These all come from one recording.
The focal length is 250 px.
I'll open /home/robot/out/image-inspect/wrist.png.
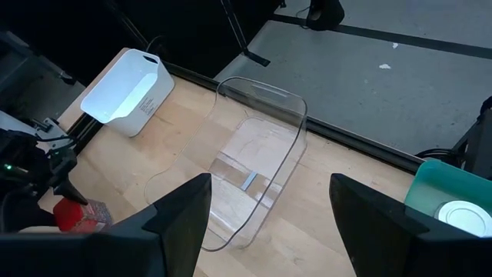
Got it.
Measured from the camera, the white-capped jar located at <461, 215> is 24 cm away.
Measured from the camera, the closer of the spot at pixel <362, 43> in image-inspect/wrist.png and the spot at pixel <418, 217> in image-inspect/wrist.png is the spot at pixel <418, 217> in image-inspect/wrist.png.
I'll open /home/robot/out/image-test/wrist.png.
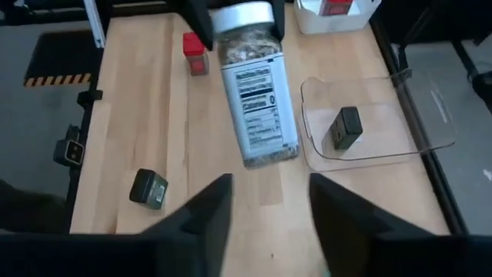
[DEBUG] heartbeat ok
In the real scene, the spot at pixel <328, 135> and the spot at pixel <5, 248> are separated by 55 cm, point to point.
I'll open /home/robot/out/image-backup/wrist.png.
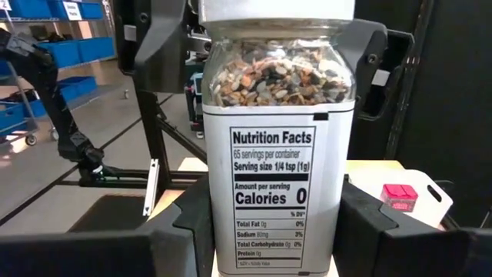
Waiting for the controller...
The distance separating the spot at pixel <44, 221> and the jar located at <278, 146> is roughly 254 cm.
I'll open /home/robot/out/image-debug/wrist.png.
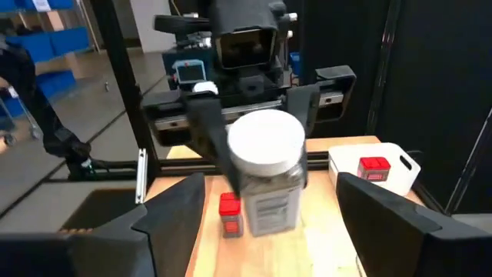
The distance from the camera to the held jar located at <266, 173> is 15 cm.
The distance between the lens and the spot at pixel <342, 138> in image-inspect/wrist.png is 42 cm.
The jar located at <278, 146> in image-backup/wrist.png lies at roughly 7 cm from the camera.
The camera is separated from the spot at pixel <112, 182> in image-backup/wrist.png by 80 cm.
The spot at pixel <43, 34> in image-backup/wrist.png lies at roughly 388 cm from the camera.
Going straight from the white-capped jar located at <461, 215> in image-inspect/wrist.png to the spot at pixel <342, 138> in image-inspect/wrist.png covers 20 cm.
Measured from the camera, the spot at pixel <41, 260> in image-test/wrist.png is 4 cm away.
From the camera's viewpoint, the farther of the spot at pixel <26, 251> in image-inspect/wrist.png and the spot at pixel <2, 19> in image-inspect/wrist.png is the spot at pixel <2, 19> in image-inspect/wrist.png.
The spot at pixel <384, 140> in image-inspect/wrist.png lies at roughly 124 cm from the camera.
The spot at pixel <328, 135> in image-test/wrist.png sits 55 cm from the camera.
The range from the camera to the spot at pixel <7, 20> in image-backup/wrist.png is 309 cm.
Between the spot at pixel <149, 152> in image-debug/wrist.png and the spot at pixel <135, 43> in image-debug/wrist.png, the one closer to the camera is the spot at pixel <149, 152> in image-debug/wrist.png.
